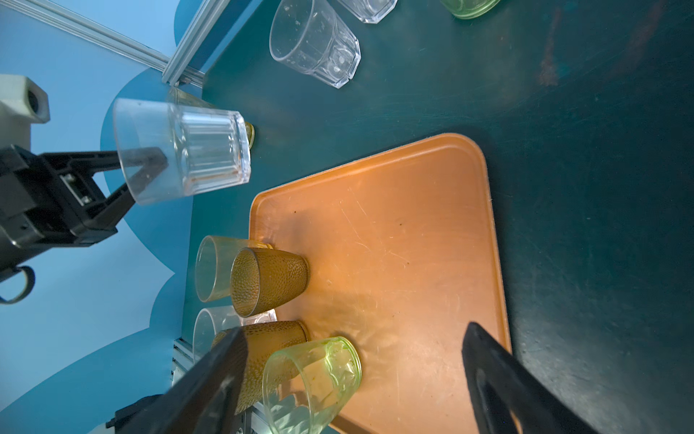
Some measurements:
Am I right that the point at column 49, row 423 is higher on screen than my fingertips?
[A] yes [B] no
[B]

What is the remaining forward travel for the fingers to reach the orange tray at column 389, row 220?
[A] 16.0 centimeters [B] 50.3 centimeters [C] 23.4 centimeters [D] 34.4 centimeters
[A]

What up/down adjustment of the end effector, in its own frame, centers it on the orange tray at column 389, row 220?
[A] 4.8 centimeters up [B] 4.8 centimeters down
[B]

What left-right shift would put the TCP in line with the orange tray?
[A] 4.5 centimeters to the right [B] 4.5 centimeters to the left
[A]

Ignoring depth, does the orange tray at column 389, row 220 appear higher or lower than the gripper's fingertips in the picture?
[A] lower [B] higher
[B]

